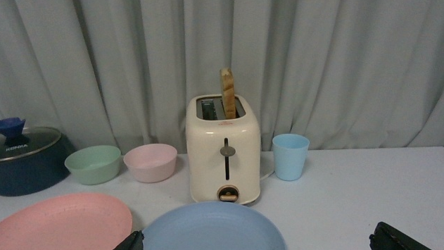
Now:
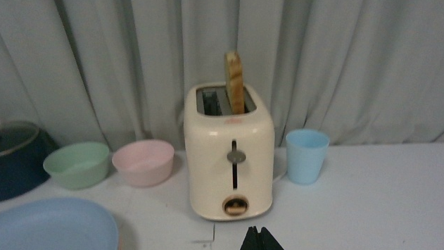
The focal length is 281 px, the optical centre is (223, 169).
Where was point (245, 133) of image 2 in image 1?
[235, 133]
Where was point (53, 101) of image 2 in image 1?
[73, 109]
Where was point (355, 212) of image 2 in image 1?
[331, 202]
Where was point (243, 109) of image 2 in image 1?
[235, 115]
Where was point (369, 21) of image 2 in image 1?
[341, 43]
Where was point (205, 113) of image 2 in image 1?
[204, 118]
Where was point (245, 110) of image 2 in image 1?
[237, 116]
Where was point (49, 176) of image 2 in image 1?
[69, 173]
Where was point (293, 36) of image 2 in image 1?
[277, 55]
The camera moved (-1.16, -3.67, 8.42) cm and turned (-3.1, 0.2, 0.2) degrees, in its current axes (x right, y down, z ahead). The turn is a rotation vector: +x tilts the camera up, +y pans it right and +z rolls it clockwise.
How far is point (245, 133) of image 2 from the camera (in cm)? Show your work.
Match in image 1: (235, 133)
Lens distortion: small
Without the rotation = (235, 133) rotated by (3.1, -0.2, -0.2) degrees = (234, 117)
Parallax in y = 117 - 133 = -16 px
Pixels from centre = 117 - 169 = -52 px
Depth = (focal length * move down - pixels from centre * move ahead) / parallax = (281 * (-3.67) - (-52) * 8.42) / (-16) = (-1031.27 - (-437.84)) / (-16) = -593.43 / (-16) = 37.1 cm
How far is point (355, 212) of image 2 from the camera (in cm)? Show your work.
Match in image 1: (331, 202)
Lens distortion: small
Without the rotation = (331, 202) rotated by (3.1, -0.2, -0.2) degrees = (329, 186)
Parallax in x = 329 - 355 = -26 px
Pixels from centre = 329 - 223 = 106 px
Depth = (focal length * move right - pixels from centre * move ahead) / parallax = (281 * (-1.16) - 106 * 8.42) / (-26) = (-325.96 - 892.52) / (-26) = -1218.48 / (-26) = 46.9 cm
